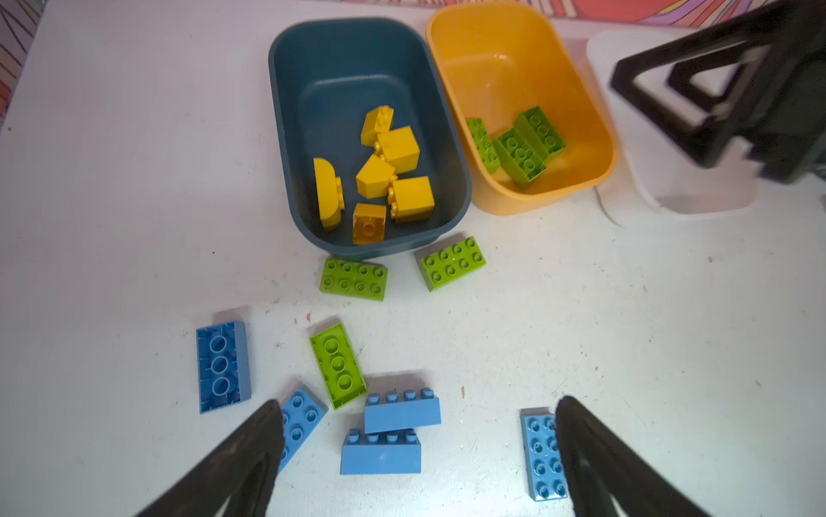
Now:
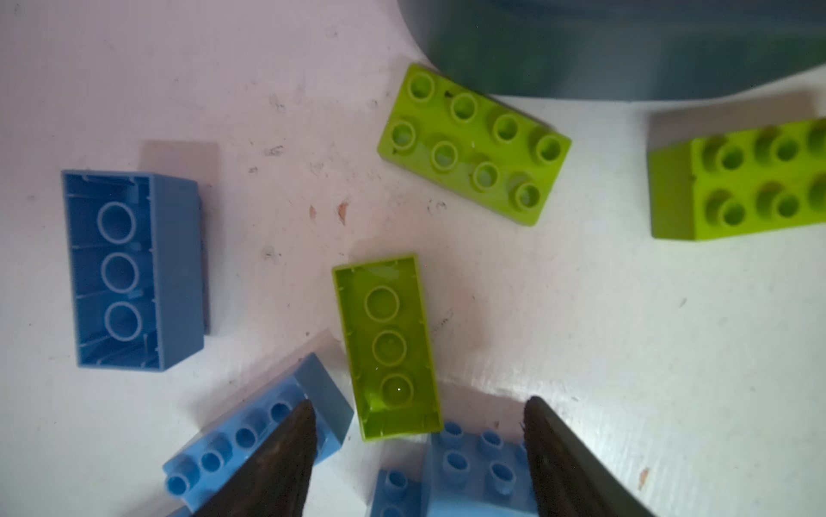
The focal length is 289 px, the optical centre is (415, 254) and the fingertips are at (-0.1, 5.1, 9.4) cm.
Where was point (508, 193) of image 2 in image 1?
[370, 291]
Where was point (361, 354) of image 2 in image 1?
[326, 370]
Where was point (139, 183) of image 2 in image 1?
[228, 325]
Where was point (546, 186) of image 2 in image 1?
[383, 285]
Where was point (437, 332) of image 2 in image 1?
[359, 355]
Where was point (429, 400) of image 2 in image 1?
[359, 382]
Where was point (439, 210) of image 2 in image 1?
[348, 305]
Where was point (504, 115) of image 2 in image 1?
[362, 266]
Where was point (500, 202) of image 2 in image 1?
[369, 295]
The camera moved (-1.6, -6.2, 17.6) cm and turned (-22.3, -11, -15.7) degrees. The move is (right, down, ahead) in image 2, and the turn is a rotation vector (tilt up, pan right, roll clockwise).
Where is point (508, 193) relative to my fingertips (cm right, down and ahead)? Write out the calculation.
In image 1: (370, 291)
Lens distortion: small
Corrected for the turn = (370, 291) rotated by (22.3, 11, 15.7) degrees = (433, 172)
Parallax in x = 433 - 508 = -75 px
Pixels from centre = 433 - 415 = 18 px
Depth = (focal length · move right - pixels from centre · move ahead) / parallax = (289 · (-1.6) - 18 · 17.6) / (-75) = (-462.4 - 316.8) / (-75) = -779.2 / (-75) = 10.4 cm
Right of the camera ≈ 3.4 cm
Down from the camera ≈ -2.0 cm
Offset = (right, down, depth) - fingertips = (3.4, -2.0, 10.4) - (-0.1, 5.1, 9.4) = (3.5, -7.1, 1.0) cm
If I closed now, would that point be between the fingertips? no
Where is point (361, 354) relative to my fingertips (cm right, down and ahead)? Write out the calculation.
In image 1: (326, 370)
Lens distortion: small, but non-square pixels can throw off triangulation
Depth ≈ 11.1 cm
Right of the camera ≈ -2.1 cm
Down from the camera ≈ 3.6 cm
Offset = (right, down, depth) - fingertips = (-2.1, 3.6, 11.1) - (-0.1, 5.1, 9.4) = (-2.0, -1.5, 1.7) cm
If I closed now, would that point be between the fingertips? no
